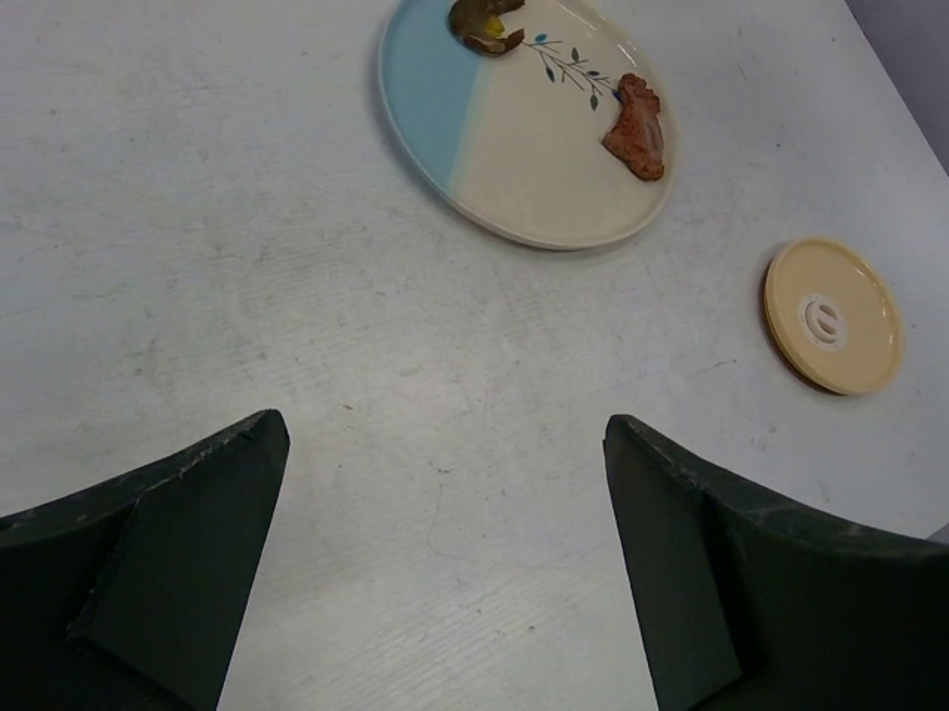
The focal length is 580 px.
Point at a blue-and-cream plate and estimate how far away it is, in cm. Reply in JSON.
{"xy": [501, 132], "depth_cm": 35.8}
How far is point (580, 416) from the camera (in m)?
0.326
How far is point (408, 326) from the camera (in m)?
0.309
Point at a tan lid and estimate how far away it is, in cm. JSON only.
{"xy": [832, 314], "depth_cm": 40.2}
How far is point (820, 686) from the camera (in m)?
0.063
